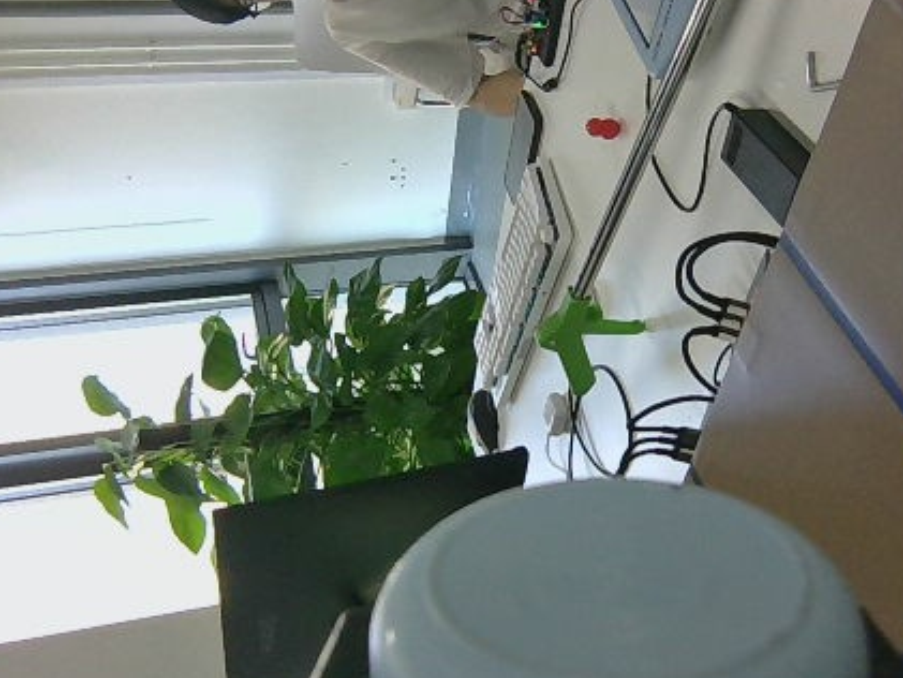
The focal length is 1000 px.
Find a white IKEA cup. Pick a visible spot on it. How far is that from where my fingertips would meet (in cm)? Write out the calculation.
Where the fingertips would meet: pixel (601, 653), depth ≈ 16.0 cm
White IKEA cup: pixel (593, 646), depth ≈ 10.2 cm
Ahead = object depth − fingertip depth = 10.2 − 16.0 = -5.8 cm
Right of the fingertips ≈ -0.5 cm
Down from the fingertips ≈ -2.2 cm
Distance = √(ahead² + right² + down²) = √((-5.8)² + (-0.5)² + (-2.2)²) = 6.2 cm
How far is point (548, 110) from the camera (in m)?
1.249
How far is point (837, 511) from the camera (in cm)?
63.2
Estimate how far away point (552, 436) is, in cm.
134.9
